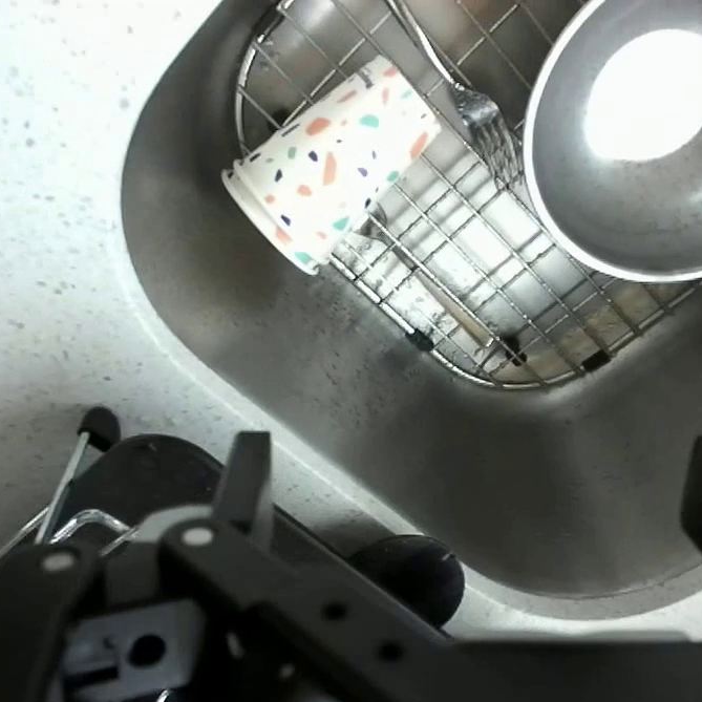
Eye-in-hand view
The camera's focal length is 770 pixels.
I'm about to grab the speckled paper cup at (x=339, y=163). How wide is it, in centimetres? 7.1
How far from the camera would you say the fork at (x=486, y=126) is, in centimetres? 51.5
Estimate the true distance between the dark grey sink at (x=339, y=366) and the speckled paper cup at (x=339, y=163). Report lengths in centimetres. 13.0
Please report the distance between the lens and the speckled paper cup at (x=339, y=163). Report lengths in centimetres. 45.2
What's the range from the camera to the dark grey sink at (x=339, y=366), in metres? 0.505
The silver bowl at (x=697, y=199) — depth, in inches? 19.9
